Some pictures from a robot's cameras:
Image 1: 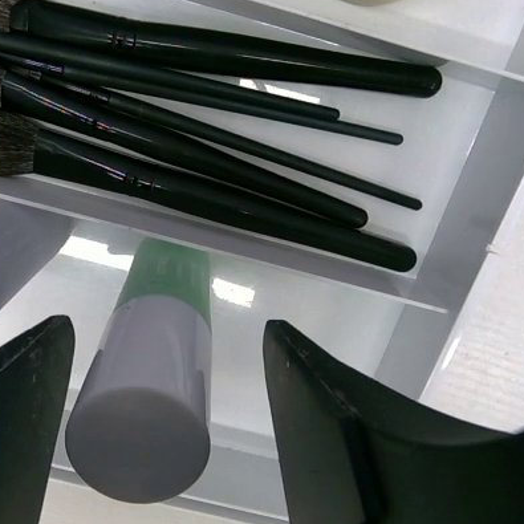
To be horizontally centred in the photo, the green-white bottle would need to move right.
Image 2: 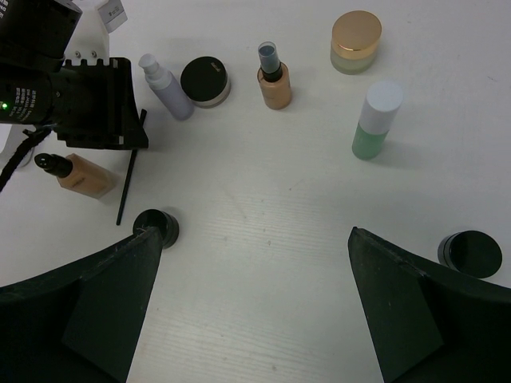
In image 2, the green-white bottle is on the right.
